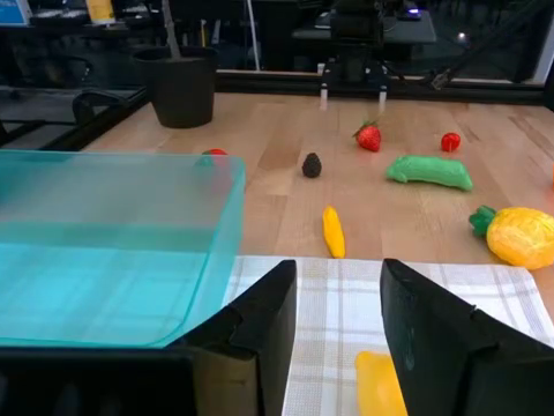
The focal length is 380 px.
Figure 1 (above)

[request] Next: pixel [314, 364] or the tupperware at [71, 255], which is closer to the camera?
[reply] Pixel [314, 364], it seems.
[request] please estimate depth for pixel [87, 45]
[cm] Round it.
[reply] That's 336 centimeters.
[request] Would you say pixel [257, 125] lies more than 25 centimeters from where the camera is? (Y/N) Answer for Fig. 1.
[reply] Y.
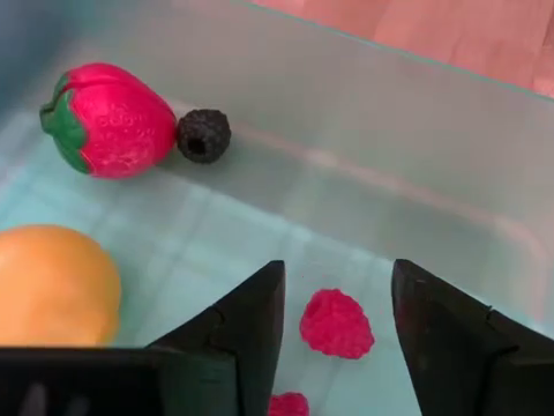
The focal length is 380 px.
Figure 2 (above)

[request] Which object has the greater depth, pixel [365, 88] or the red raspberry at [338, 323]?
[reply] I think pixel [365, 88].
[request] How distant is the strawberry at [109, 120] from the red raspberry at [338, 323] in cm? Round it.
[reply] I get 11 centimeters.
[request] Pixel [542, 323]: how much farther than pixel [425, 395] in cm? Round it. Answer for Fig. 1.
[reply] Around 17 centimeters deeper.
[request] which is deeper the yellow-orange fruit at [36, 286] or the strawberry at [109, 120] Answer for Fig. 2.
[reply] The strawberry, I'd say.
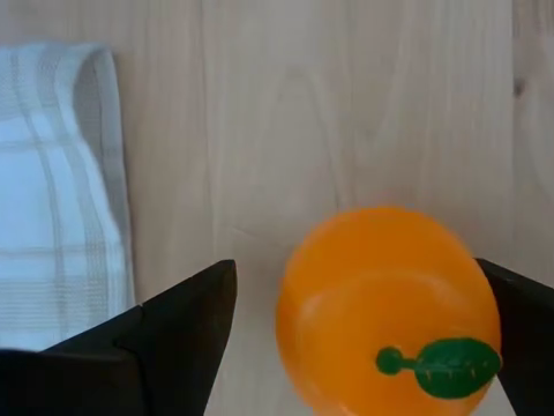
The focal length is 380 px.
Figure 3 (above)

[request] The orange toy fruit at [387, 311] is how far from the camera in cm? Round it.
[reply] Somewhere near 6 centimeters.
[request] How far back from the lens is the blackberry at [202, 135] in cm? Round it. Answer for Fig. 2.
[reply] It's roughly 16 centimeters from the lens.
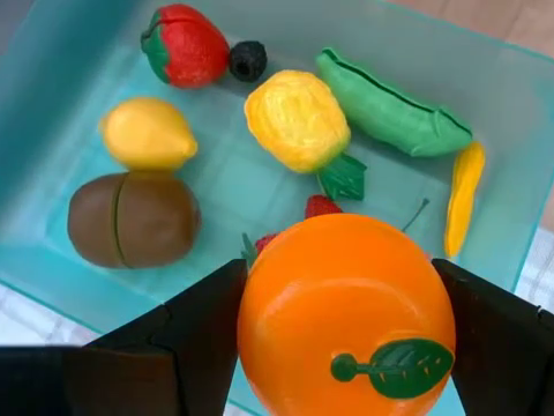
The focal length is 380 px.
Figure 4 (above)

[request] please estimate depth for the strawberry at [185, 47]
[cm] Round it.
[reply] That's 21 centimeters.
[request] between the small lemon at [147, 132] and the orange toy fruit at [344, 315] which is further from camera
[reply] The small lemon lies farther out.
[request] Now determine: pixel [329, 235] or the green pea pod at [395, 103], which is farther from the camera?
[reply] Looks like the green pea pod at [395, 103].
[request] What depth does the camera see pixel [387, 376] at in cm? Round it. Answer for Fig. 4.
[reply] Roughly 6 centimeters from the viewpoint.
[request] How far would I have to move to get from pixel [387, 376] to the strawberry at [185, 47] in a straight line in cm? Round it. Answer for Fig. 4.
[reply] About 20 centimeters apart.
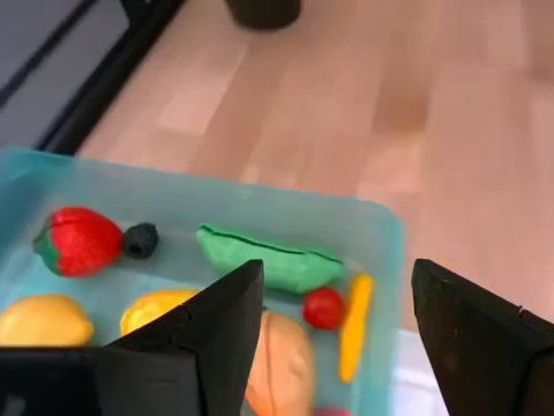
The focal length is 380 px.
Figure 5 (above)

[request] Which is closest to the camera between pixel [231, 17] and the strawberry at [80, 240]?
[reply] The strawberry at [80, 240] is the nearer one.
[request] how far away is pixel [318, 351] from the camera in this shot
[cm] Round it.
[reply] About 23 centimeters from the camera.
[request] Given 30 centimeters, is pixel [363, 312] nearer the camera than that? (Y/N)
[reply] Y.
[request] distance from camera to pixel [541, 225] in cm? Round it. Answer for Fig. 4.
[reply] Roughly 20 centimeters from the viewpoint.
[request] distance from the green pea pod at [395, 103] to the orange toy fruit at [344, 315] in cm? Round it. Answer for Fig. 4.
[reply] About 16 centimeters apart.
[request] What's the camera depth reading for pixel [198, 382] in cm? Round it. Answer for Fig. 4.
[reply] Approximately 7 centimeters.
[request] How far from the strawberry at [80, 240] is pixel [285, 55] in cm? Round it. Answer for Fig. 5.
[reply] My estimate is 26 centimeters.
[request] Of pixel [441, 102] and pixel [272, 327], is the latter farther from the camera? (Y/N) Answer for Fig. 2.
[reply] N.
